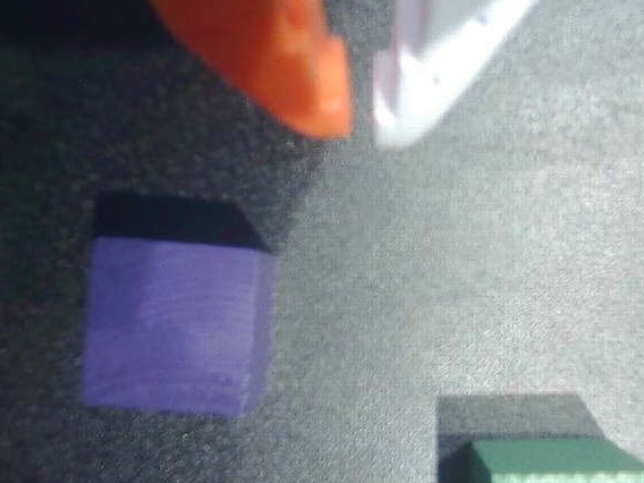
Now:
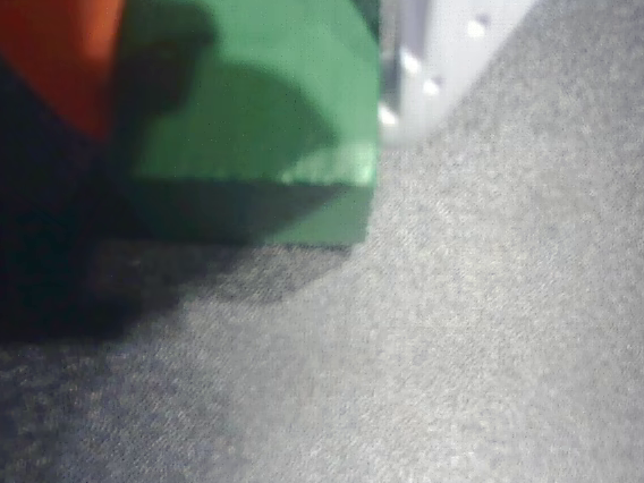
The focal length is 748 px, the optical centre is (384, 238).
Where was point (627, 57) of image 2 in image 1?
out of view
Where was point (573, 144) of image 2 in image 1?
out of view
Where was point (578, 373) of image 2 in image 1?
out of view
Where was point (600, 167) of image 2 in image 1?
out of view
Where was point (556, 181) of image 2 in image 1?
out of view
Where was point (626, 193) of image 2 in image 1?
out of view
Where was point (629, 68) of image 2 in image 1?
out of view
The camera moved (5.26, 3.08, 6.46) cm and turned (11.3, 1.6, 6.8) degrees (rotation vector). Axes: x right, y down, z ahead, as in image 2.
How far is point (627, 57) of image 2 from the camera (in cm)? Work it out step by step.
Same point in image 1: out of view, so can't triangulate
Estimated depth ≈ 5.0 cm
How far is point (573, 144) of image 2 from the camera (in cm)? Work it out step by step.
Same point in image 1: out of view, so can't triangulate
Estimated depth ≈ 4.8 cm
